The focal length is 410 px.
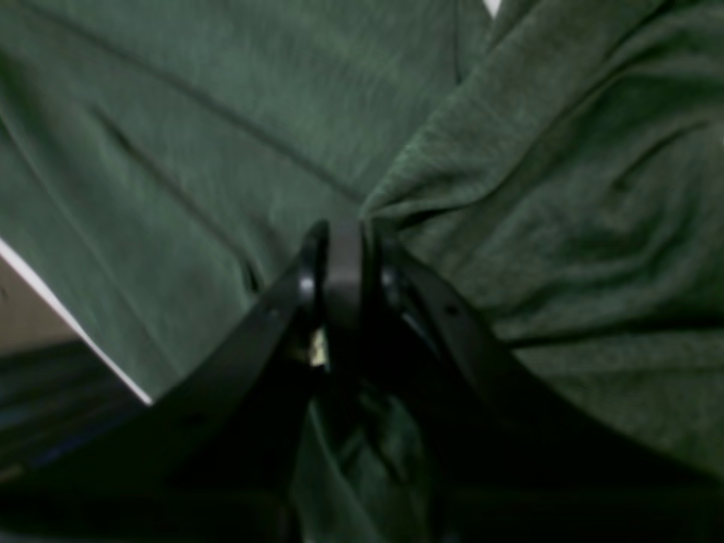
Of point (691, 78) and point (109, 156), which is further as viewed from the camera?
point (109, 156)

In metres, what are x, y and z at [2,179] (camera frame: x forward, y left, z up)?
(0.232, 0.193, 0.050)

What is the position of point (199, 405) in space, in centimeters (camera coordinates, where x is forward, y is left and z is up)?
(6.2, 2.4, -2.0)

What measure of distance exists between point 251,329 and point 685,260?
127 millimetres

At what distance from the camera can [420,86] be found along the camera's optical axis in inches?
5.62

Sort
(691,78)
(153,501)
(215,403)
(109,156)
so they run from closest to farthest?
(153,501) < (215,403) < (691,78) < (109,156)

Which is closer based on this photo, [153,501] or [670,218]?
[153,501]

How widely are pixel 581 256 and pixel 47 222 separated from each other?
0.25 meters

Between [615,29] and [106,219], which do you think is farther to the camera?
[106,219]

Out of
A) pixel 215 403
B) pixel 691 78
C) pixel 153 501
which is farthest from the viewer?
pixel 691 78

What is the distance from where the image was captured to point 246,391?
64 mm

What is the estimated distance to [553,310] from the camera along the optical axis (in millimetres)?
134

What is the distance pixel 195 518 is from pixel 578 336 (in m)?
0.13

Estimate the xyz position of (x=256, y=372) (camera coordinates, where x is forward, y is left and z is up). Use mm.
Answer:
(69, 17, -17)

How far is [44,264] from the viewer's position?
8.81 inches

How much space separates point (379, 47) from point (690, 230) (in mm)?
118

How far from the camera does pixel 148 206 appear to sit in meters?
0.20

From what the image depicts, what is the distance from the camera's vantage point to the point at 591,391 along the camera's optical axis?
0.426 ft

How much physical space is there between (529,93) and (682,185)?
0.05 metres

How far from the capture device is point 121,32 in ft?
0.65

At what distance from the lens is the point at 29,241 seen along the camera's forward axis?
227 mm

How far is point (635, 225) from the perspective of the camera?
12.5 cm
